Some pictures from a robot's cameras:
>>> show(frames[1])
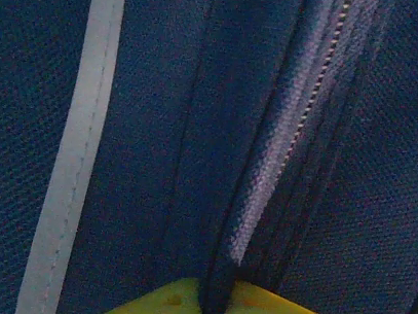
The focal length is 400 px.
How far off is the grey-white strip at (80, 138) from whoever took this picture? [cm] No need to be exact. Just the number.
11
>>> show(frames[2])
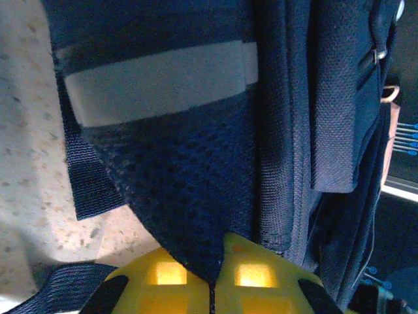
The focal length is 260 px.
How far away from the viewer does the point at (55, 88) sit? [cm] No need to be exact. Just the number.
10
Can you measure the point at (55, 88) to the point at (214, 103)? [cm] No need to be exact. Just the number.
7
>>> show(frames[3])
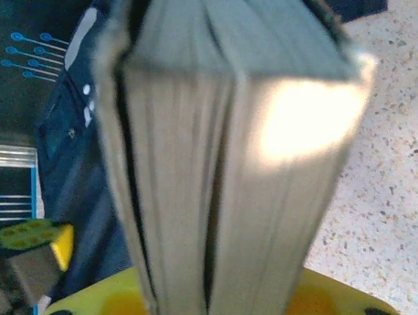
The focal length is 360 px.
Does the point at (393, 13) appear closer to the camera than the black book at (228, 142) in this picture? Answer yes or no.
no
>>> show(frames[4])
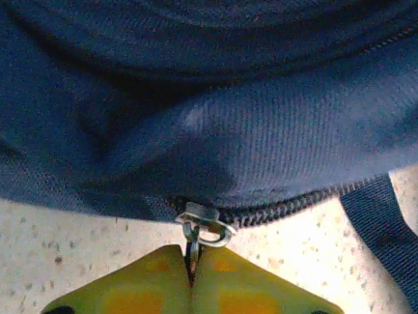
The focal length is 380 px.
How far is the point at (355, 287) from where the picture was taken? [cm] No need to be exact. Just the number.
17
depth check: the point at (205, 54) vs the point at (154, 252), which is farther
point at (205, 54)
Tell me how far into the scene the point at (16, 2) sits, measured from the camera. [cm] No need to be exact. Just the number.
10
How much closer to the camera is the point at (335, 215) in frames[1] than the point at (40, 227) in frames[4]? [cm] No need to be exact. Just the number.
3
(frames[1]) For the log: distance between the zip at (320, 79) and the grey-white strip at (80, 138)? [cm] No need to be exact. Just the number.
6
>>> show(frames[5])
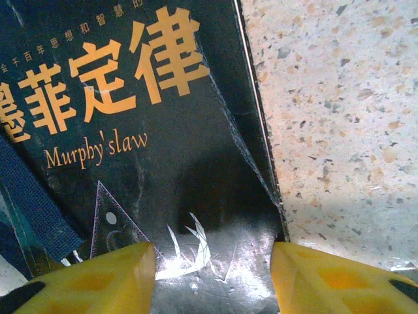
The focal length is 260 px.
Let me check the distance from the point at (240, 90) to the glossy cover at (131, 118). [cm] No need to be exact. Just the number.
4
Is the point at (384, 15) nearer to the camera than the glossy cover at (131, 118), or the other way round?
point at (384, 15)
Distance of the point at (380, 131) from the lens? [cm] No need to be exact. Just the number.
8
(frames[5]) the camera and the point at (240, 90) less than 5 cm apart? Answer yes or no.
no
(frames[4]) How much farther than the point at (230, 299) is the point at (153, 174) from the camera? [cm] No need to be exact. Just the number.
3
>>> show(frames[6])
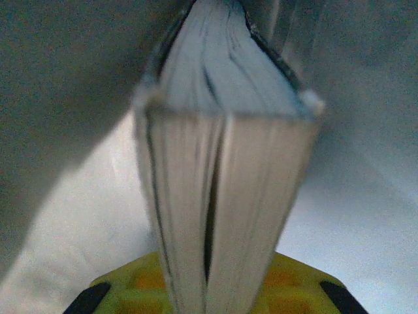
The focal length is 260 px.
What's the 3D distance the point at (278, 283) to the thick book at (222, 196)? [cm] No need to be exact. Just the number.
4
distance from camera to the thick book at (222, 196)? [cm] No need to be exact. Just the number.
5
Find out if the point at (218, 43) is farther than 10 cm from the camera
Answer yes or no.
no
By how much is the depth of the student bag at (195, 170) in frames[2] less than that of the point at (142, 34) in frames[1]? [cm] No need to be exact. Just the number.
4
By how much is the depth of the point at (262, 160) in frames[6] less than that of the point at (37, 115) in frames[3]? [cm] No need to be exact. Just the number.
73
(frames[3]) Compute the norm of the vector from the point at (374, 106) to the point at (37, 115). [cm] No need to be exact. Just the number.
73
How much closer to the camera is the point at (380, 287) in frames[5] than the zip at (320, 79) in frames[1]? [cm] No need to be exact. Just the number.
2
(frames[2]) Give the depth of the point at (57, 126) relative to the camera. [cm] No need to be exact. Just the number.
10
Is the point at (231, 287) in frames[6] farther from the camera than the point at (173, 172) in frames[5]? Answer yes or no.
no
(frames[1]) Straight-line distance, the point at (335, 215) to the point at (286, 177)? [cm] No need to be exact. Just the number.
2
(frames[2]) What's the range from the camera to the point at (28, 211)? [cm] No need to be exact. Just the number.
10
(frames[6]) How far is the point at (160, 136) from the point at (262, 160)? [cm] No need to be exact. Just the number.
2
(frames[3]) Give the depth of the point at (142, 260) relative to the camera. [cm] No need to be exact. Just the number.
5
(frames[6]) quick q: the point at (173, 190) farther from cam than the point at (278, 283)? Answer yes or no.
no
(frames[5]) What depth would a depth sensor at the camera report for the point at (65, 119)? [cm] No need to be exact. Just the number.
10
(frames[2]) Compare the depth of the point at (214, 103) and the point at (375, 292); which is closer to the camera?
point at (214, 103)
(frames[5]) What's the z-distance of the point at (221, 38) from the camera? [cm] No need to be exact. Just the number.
9
